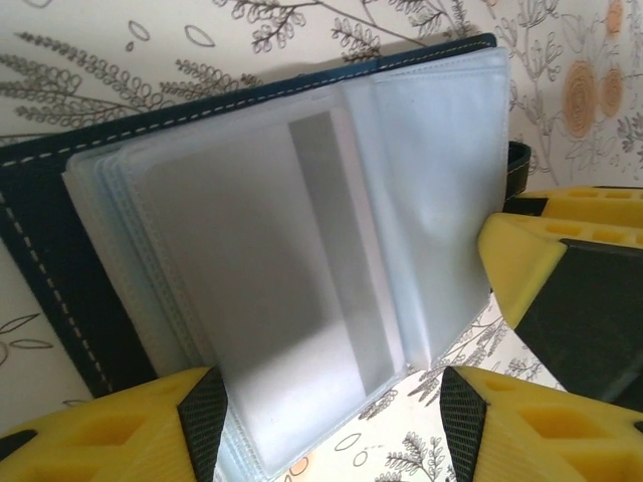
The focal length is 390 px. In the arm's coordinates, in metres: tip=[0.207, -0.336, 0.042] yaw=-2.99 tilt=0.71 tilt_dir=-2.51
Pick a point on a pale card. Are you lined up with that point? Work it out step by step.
Pale card: at (251, 321)
Going straight down, the gripper lands at: (297, 362)
Offset right in the image ≈ -0.013 m
Offset up in the image ≈ 0.014 m
Image right, in the arm's axes = (cos(yaw), sin(yaw)) = (cos(-2.99), sin(-2.99)) = (-0.989, -0.151)
Image up, in the arm's axes = (-sin(yaw), cos(yaw)) = (0.151, -0.989)
Move = offset right × image right + offset up × image up = -0.013 × (-0.989, -0.151) + 0.014 × (0.151, -0.989) = (0.015, -0.012) m
Target = tip + move = (0.207, -0.336) + (0.015, -0.012) = (0.222, -0.348) m
Length of the move = √(0.015² + (-0.012)²) = 0.019 m
Lined up (within 0.02 m)? 0.019 < 0.02, so yes
